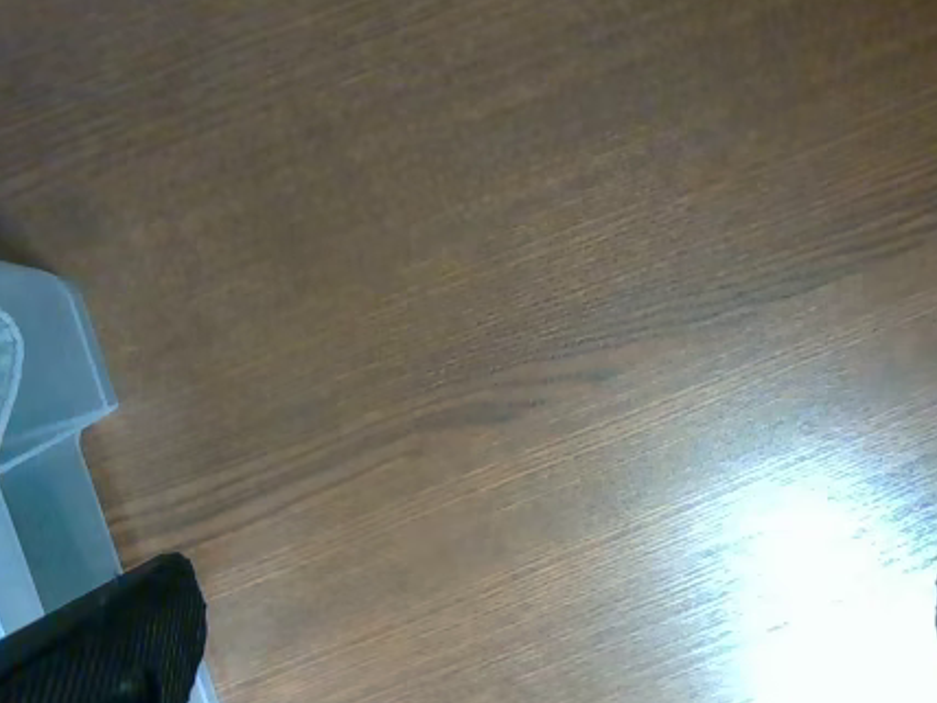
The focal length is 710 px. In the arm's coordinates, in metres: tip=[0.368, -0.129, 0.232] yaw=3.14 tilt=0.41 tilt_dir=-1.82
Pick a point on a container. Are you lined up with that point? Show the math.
Container: at (9, 533)
Spot straight below the gripper: (489, 392)
Offset right in the picture ≈ -0.146 m
Offset up in the picture ≈ -0.029 m
Picture right, in the arm's axes = (cos(yaw), sin(yaw)) = (cos(3.14), sin(3.14)) = (-1.000, 0.002)
Picture up, in the arm's axes = (-sin(yaw), cos(yaw)) = (-0.002, -1.000)
Move = offset right × picture right + offset up × picture up = -0.146 × (-1.000, 0.002) + (-0.029) × (-0.002, -1.000) = (0.146, 0.029) m
Goal = tip + move = (0.368, -0.129) + (0.146, 0.029) = (0.514, -0.100) m
Length of the move = √(0.146² + 0.029²) = 0.149 m
Lined up (within 0.02 m)? 0.149 ≥ 0.02, so no
